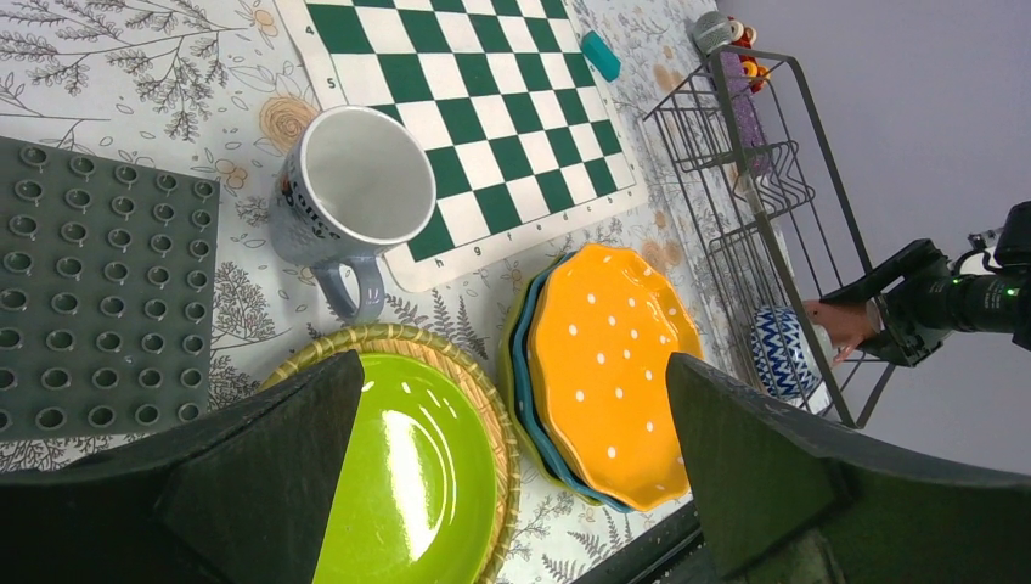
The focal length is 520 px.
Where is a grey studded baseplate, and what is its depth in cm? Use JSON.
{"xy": [97, 292], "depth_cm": 22.9}
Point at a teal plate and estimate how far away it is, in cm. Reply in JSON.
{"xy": [523, 380], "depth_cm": 34.1}
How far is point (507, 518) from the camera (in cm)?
32.8
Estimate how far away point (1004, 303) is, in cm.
46.5
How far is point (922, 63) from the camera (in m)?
0.684
